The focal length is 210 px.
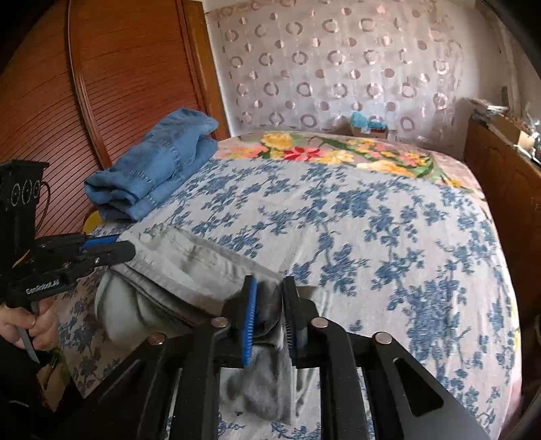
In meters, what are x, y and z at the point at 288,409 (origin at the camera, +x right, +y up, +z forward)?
(0.015, -0.133, 0.116)

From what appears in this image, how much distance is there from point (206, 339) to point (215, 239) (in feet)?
0.719

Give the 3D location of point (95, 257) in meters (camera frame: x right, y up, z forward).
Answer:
(-0.148, -0.021, 0.134)

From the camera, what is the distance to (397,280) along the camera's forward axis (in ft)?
0.614

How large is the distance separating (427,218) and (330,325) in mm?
266

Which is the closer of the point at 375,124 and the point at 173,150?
the point at 173,150

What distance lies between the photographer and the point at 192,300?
15.1 centimetres

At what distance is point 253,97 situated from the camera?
74.31 inches

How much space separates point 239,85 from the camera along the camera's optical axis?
1832mm

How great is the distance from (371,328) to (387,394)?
0.135 m

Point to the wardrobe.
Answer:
(101, 84)

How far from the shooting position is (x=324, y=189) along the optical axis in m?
0.325

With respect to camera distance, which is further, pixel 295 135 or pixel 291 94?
pixel 291 94

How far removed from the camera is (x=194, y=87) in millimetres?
996

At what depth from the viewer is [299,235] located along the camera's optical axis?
0.855 ft

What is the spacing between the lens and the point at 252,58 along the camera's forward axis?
5.128ft

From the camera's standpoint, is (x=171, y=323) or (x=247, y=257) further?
(x=247, y=257)

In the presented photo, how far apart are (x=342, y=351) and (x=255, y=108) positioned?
7.728 ft
